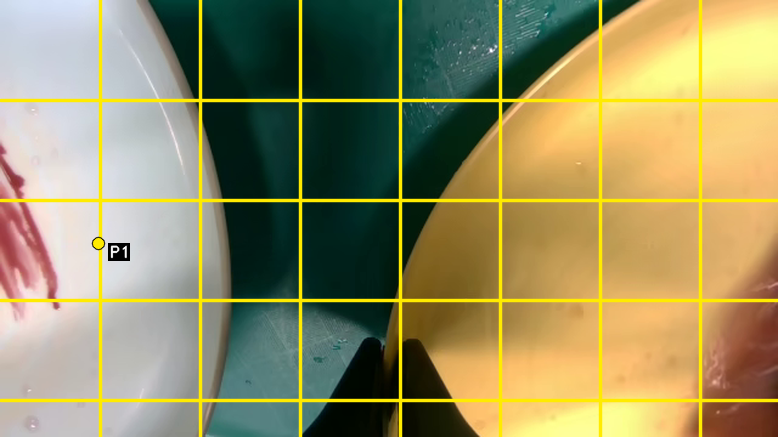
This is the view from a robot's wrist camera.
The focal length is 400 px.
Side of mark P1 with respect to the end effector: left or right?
Left.
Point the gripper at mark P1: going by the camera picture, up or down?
Up.
